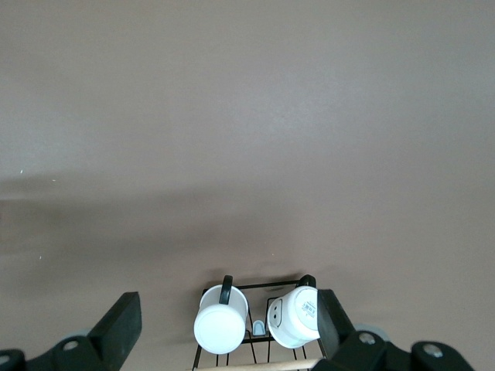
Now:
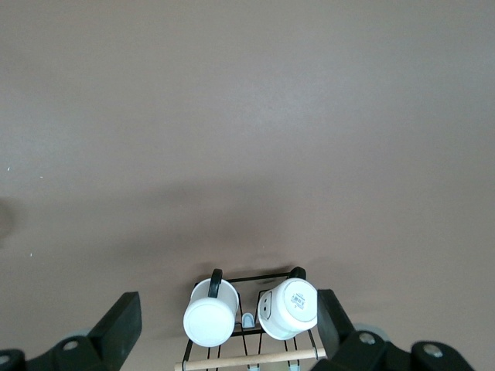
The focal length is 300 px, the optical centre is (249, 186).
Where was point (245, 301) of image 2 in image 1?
[254, 308]
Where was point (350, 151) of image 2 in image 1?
[361, 161]
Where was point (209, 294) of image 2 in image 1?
[220, 301]
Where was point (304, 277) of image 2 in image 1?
[314, 285]
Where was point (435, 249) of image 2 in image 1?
[443, 259]
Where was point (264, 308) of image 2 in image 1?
[274, 316]
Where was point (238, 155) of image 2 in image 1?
[250, 162]
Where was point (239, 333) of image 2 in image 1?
[247, 340]
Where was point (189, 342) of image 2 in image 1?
[199, 348]
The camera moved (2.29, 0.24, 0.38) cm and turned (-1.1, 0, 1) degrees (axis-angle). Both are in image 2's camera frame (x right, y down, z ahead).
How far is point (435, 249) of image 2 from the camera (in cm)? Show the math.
In image 1: (443, 259)
Lens distortion: small
With the camera's turn undone = (443, 259) rotated by (1.1, 0, -1) degrees = (443, 250)
Parallax in x = 443 - 435 = 8 px, too small to triangulate
Depth by eye ≈ 63.6 cm
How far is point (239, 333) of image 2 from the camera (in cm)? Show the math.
In image 1: (247, 340)
Lens distortion: small
With the camera's turn undone = (247, 340) rotated by (1.1, 0, -1) degrees = (250, 333)
Parallax in x = 250 - 239 = 11 px
Pixels from centre = 250 - 249 = 1 px
Depth = (focal length × move right - pixels from centre × move ahead) / parallax = (300 × 2.29 - 1 × 0.38) / 11 = (687 - 0.38) / 11 = 686.62 / 11 = 62.4 cm
